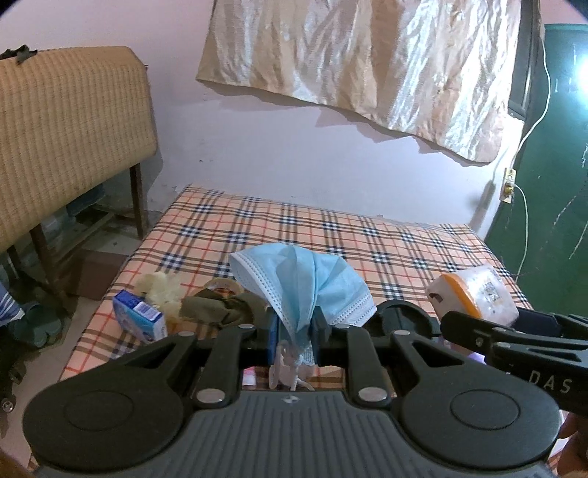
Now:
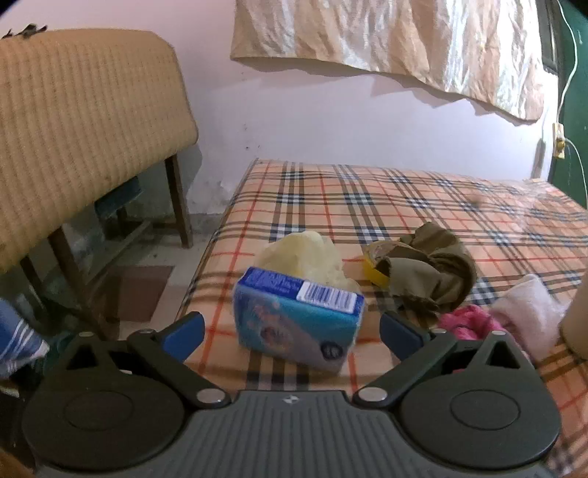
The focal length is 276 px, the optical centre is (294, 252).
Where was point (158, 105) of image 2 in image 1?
[124, 124]
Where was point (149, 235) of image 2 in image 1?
[112, 224]
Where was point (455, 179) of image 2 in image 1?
[347, 222]
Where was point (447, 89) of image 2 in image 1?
[390, 126]
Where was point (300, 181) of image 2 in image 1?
[206, 215]
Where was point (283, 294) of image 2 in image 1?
[128, 306]
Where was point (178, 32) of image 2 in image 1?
[156, 47]
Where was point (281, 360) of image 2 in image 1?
[134, 337]
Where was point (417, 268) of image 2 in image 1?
[207, 305]
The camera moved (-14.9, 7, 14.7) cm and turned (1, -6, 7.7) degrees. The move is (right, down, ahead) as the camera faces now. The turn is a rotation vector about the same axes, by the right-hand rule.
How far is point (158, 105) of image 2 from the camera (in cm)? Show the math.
Same point in image 1: (124, 124)
Lens distortion: too large to triangulate
Estimated depth ≈ 58.7 cm
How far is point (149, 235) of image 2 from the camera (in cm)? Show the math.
Same point in image 1: (112, 224)
Lens distortion: too large to triangulate
Estimated depth ≈ 102.7 cm
